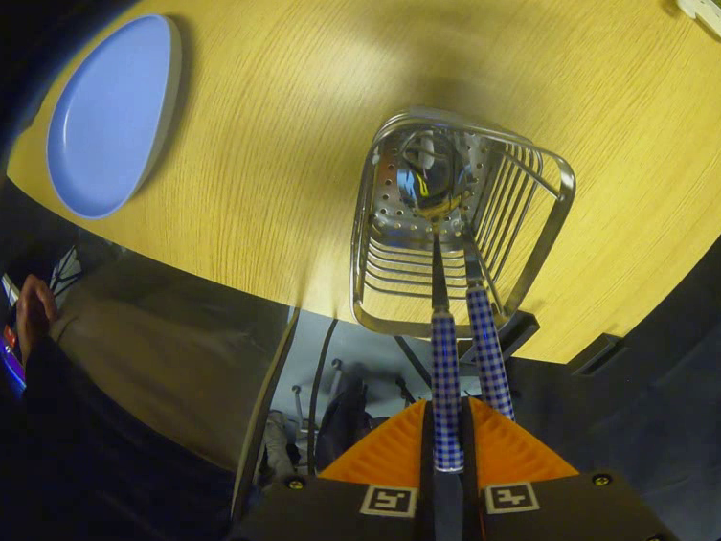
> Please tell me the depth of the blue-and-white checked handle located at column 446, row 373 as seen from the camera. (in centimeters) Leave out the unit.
12.1
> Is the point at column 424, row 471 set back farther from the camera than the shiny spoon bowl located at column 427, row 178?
No.
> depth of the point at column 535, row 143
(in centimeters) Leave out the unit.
16.7
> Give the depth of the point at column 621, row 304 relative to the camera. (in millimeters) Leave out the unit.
242
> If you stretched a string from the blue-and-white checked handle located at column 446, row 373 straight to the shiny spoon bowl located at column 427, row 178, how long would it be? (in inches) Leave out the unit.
5.3
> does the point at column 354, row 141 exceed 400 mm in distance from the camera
No.
